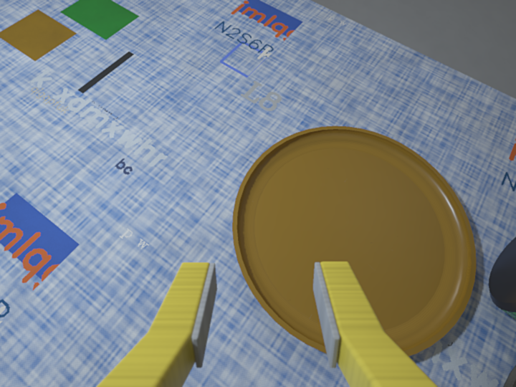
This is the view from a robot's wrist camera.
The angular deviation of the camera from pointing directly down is 26°.
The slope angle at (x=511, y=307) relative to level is 84°.
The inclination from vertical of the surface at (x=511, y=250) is 0°.
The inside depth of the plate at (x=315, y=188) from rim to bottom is 1.1 centimeters.
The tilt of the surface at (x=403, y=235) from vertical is 90°.
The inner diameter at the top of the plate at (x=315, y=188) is 19.1 centimeters.
